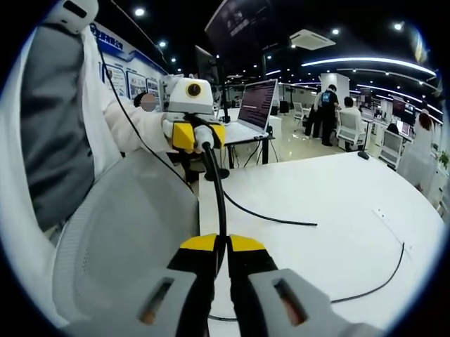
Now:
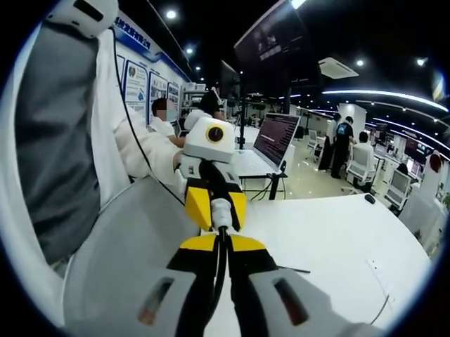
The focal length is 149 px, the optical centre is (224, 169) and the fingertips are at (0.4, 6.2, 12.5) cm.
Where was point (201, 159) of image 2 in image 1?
[184, 113]
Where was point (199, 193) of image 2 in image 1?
[184, 125]
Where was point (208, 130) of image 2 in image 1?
[187, 88]
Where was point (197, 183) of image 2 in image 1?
[182, 122]
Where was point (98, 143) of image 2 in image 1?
[90, 122]
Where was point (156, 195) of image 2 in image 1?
[148, 166]
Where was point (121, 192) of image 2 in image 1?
[114, 164]
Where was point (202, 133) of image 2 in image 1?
[182, 90]
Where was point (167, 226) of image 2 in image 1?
[162, 196]
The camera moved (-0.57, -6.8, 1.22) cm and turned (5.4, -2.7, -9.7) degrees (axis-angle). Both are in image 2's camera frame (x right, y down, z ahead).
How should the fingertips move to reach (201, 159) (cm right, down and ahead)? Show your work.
Match in image 1: (184, 113)
Lens distortion: too large to triangulate
Depth ~ 22.6 cm
Right of the camera = (x - centre x) * depth / focal length = (201 - 224) * 22.6 / 149 = -3.5 cm
Down from the camera = (y - centre y) * depth / focal length = (159 - 169) * 22.6 / 149 = -1.5 cm
Offset = (right, down, depth) - fingertips = (-3.5, -1.5, 22.6) - (0.4, 6.2, 12.5) = (-3.9, -7.7, 10.1) cm
Between the fingers? no
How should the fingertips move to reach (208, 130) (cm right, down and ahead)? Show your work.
Match in image 1: (187, 88)
Lens distortion: too large to triangulate
Depth ~ 21.1 cm
Right of the camera ~ -2.4 cm
Down from the camera ~ -5.7 cm
Offset = (right, down, depth) - fingertips = (-2.4, -5.7, 21.1) - (0.4, 6.2, 12.5) = (-2.8, -11.9, 8.6) cm
Between the fingers? no
